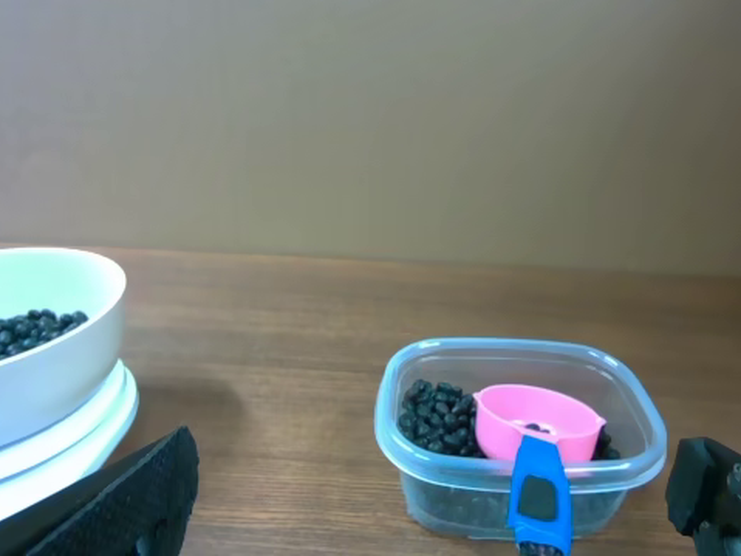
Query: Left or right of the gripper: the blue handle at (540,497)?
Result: right
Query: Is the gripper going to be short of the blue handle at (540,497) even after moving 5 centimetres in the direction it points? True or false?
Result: true
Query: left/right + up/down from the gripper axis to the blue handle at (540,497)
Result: 4.0 centimetres to the right / 9.6 centimetres down
